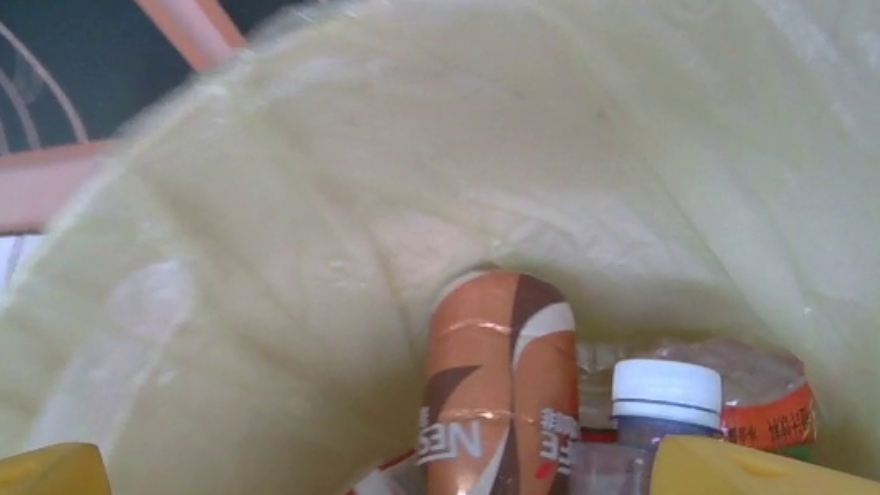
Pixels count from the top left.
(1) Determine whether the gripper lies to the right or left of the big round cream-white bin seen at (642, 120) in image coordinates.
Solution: left
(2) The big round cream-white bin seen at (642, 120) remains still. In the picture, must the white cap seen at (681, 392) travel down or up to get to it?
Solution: up
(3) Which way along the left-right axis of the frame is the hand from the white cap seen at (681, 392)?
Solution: left
